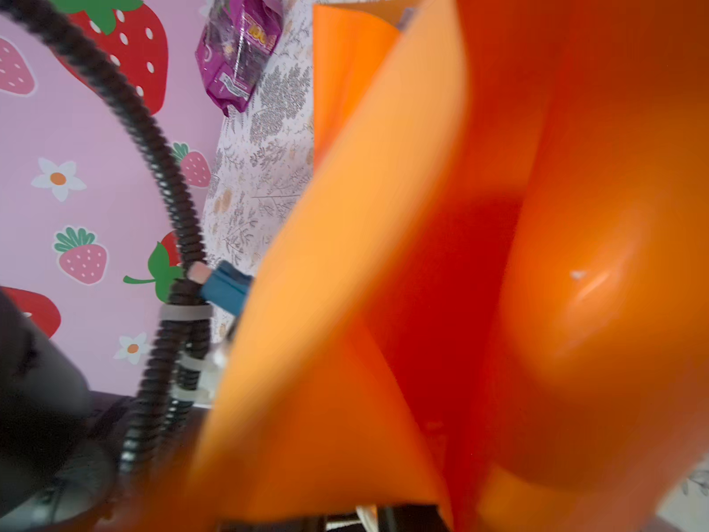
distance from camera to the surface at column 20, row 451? 9.5 cm
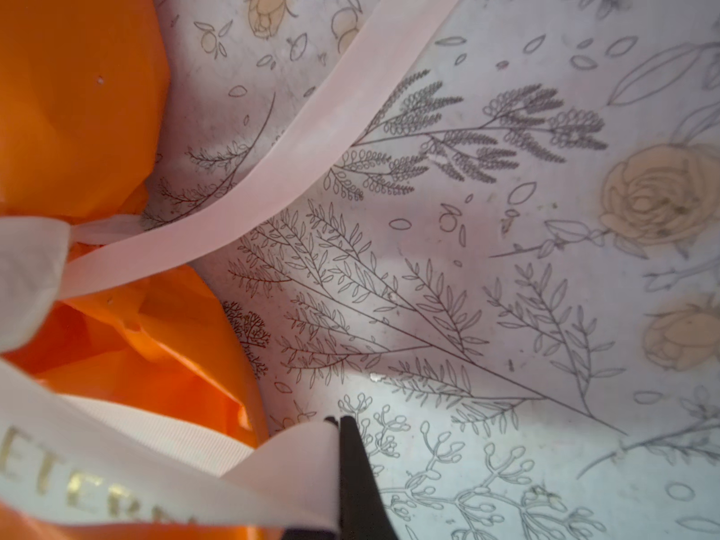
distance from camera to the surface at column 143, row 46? 10.7 cm
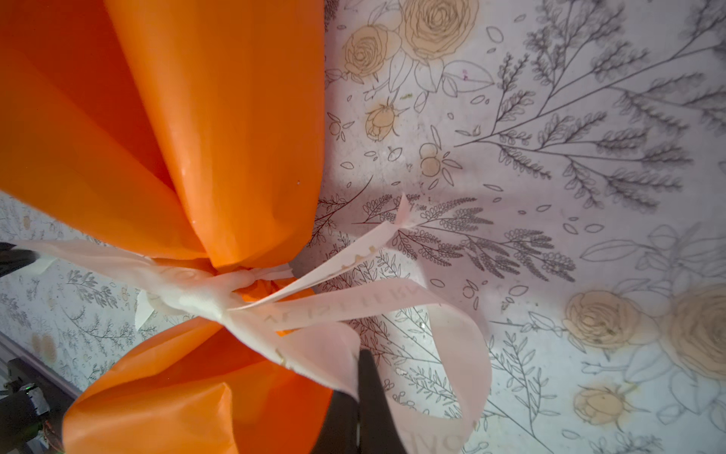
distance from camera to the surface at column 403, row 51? 14.2 cm
